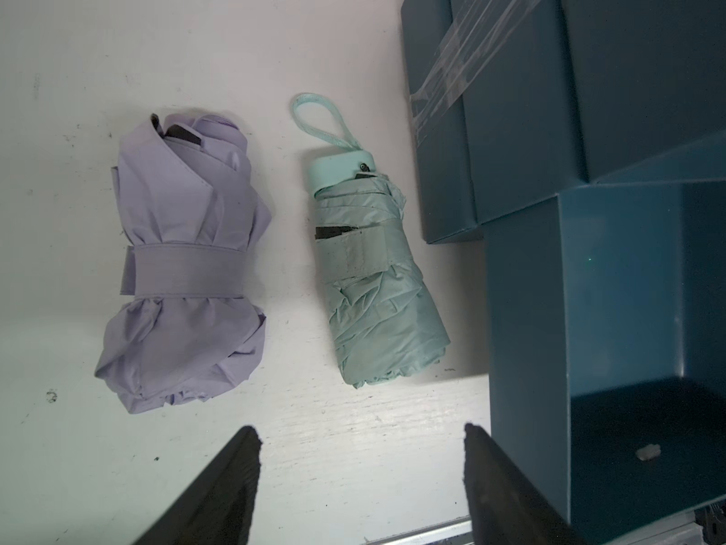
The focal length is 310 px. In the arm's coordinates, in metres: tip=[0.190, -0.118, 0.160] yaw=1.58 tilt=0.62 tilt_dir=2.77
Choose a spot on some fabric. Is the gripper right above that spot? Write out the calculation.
Fabric: at (183, 339)
Going straight down, the gripper lands at: (316, 357)
Error right in the image ~ -0.081 m
Error up in the image ~ 0.021 m
Image right, in the arm's axes = (cos(yaw), sin(yaw)) = (cos(1.58), sin(1.58)) = (-0.009, 1.000)
Image up, in the arm's axes = (-sin(yaw), cos(yaw)) = (-1.000, -0.009)
Move = error right * image right + error up * image up = -0.081 * (-0.009, 1.000) + 0.021 * (-1.000, -0.009) = (-0.020, -0.081) m
New position = tip + move = (0.190, -0.118) + (-0.020, -0.081) = (0.170, -0.199) m
Length of the move = sqrt((-0.020)**2 + (-0.081)**2) = 0.083 m
Lined up (within 0.02 m)? 0.083 >= 0.02, so no
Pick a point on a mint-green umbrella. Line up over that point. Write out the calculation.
Mint-green umbrella: at (386, 324)
Going straight down, the gripper lands at: (316, 357)
Error right in the image ~ 0.041 m
Error up in the image ~ 0.027 m
Image right, in the arm's axes = (cos(yaw), sin(yaw)) = (cos(1.58), sin(1.58)) = (-0.009, 1.000)
Image up, in the arm's axes = (-sin(yaw), cos(yaw)) = (-1.000, -0.009)
Move = error right * image right + error up * image up = 0.041 * (-0.009, 1.000) + 0.027 * (-1.000, -0.009) = (-0.027, 0.041) m
New position = tip + move = (0.190, -0.118) + (-0.027, 0.041) = (0.163, -0.077) m
Length of the move = sqrt((-0.027)**2 + 0.041**2) = 0.049 m
Lined up to begin with (within 0.02 m)? 0.049 >= 0.02, so no
